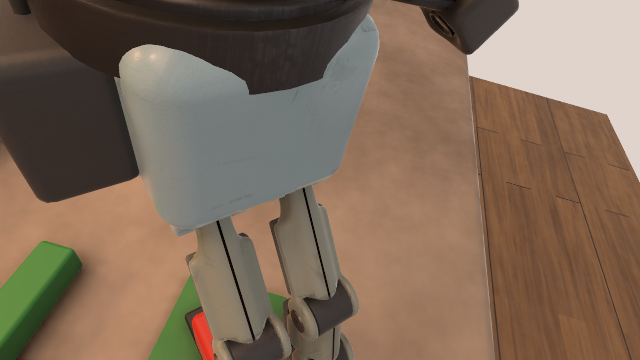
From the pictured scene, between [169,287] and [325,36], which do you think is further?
[169,287]

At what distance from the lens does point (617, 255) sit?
172.5 cm

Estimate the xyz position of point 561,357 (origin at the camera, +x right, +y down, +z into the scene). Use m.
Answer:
(0.870, 0.639, 1.358)

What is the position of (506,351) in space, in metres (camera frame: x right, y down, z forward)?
(0.661, 0.607, 1.336)

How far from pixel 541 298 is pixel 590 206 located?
0.715m

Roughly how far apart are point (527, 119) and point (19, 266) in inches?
100.82

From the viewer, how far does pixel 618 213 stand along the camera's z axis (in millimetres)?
1911

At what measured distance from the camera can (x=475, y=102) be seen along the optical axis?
233.6 centimetres

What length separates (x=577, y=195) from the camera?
194.4 centimetres

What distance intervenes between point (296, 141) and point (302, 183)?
18 mm

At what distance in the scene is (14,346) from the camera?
274mm

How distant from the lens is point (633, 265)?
170.3 centimetres

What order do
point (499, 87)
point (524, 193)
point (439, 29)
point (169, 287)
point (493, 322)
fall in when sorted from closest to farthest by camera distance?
point (439, 29)
point (169, 287)
point (493, 322)
point (524, 193)
point (499, 87)

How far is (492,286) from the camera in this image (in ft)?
4.918

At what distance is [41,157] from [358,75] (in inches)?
2.55

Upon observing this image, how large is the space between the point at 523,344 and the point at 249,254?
5.170ft

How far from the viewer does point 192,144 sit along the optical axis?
2.66 inches

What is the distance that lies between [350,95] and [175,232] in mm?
55

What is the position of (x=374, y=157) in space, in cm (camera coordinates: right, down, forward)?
(7.1, -2.9, 49.0)

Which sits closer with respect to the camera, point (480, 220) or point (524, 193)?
point (480, 220)

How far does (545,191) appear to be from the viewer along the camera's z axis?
1920mm

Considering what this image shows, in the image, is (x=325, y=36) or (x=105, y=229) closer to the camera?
(x=325, y=36)

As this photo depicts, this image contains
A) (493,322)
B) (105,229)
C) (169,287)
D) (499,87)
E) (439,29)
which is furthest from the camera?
(499,87)
